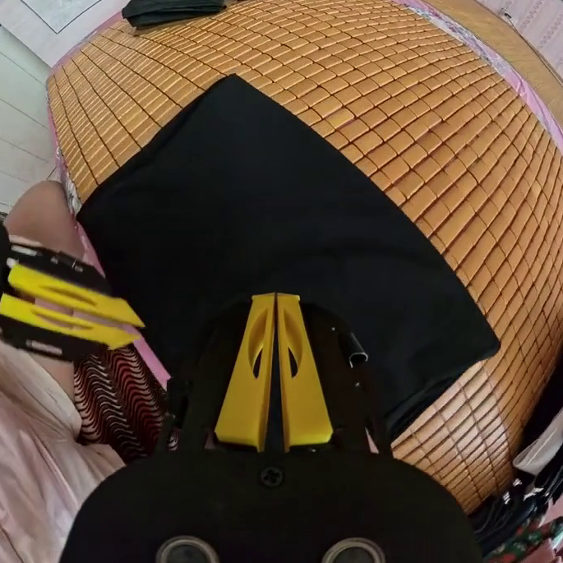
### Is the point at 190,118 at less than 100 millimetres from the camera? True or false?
False

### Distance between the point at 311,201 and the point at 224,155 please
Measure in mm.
92 millimetres

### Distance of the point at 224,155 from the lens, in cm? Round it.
19 centimetres

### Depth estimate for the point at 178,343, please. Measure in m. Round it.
0.19 metres

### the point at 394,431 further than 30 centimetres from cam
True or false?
False

